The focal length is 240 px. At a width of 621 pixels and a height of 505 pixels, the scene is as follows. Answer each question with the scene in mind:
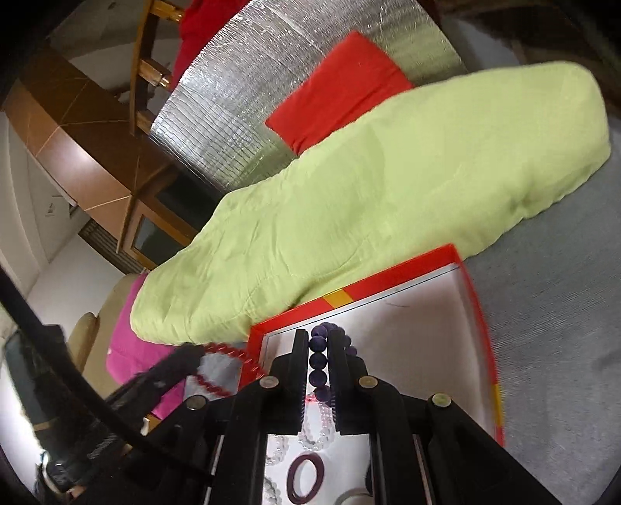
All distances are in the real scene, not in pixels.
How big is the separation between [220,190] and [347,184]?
798 millimetres

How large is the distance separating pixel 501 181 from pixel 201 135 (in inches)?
34.92

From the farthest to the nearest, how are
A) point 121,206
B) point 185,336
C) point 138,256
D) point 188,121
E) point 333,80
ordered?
1. point 138,256
2. point 121,206
3. point 188,121
4. point 333,80
5. point 185,336

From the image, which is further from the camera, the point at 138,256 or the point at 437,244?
the point at 138,256

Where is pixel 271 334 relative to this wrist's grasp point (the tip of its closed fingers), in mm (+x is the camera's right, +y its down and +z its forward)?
(-59, 46, 179)

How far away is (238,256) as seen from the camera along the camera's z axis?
12.41 inches

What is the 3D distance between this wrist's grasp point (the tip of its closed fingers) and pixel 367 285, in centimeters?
10.4

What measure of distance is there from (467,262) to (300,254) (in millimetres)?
166

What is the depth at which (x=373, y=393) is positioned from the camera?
7.1 cm

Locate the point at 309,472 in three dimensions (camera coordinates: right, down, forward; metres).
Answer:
(-0.005, 0.179, 0.159)

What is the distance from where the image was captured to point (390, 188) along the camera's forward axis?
0.222 meters

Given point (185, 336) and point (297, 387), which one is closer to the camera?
point (297, 387)

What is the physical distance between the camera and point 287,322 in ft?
0.936

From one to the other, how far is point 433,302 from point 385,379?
0.243ft

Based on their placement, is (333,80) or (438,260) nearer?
(438,260)

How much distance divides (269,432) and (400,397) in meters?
0.047

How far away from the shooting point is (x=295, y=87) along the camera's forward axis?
55.4 cm

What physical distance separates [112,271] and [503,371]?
4.862 m

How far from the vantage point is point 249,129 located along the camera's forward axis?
0.676 metres

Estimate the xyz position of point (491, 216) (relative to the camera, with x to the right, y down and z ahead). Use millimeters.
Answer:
(140, -44, 146)

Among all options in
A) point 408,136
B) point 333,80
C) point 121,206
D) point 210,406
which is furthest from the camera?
point 121,206

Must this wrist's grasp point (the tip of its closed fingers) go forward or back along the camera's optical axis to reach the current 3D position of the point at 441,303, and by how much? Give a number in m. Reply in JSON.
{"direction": "forward", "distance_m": 0.044}

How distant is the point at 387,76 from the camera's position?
0.417 metres

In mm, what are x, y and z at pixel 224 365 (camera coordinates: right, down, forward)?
(-157, 160, 372)

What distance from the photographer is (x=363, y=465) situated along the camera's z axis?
0.445ft

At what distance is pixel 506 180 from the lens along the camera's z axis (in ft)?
0.417

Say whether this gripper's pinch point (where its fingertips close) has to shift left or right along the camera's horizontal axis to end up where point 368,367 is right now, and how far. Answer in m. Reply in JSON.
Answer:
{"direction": "right", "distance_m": 0.045}
